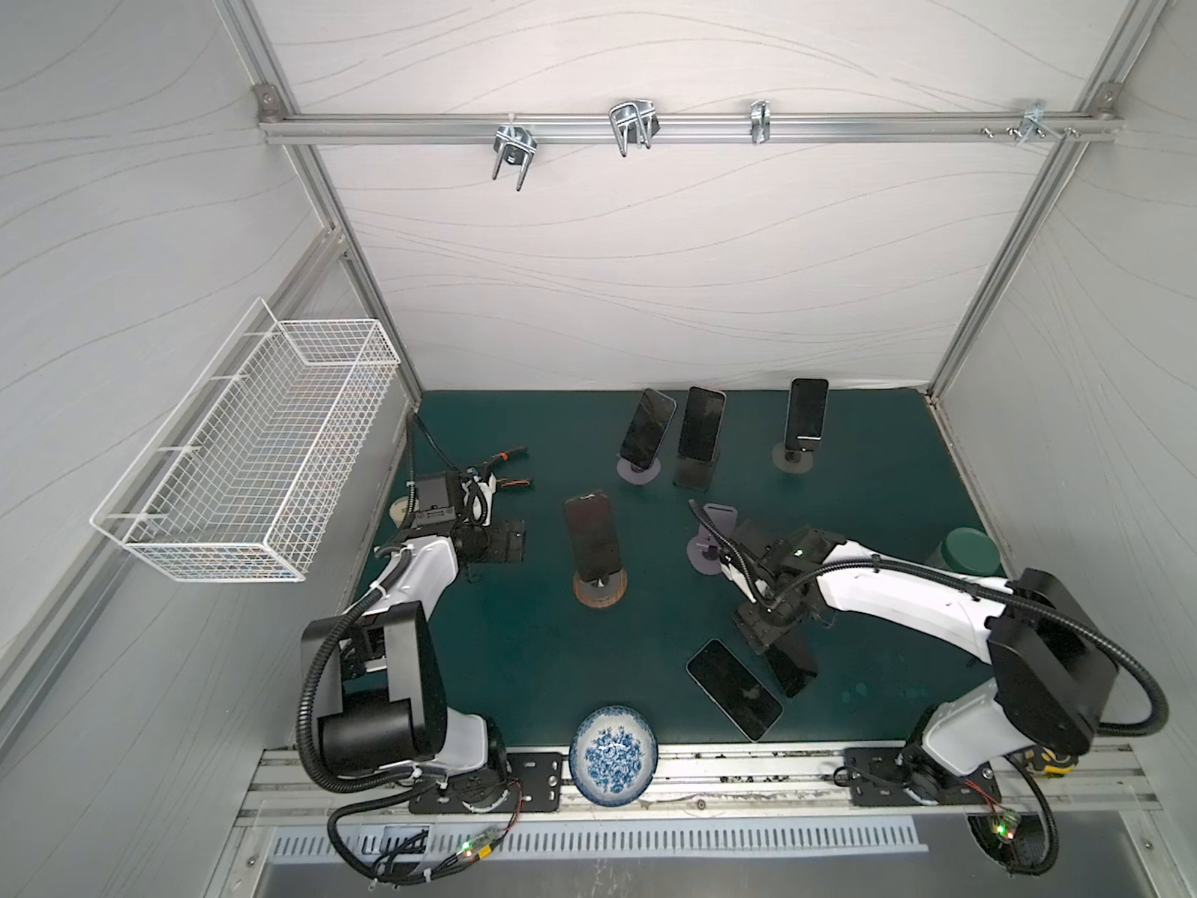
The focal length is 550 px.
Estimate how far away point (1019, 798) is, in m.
0.756
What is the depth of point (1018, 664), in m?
0.434
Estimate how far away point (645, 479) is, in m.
1.092
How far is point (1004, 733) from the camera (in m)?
0.531
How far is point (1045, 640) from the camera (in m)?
0.494
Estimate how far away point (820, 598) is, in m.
0.613
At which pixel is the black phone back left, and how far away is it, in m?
(653, 417), 1.011 m
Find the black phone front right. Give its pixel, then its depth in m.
(712, 665), 0.849 m
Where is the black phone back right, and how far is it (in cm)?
(805, 390), 103.4 cm
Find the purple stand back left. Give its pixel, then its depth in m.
(631, 473), 1.106 m
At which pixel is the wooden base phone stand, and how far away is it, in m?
(605, 593), 0.930 m
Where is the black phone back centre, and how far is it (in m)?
(701, 429), 1.033 m
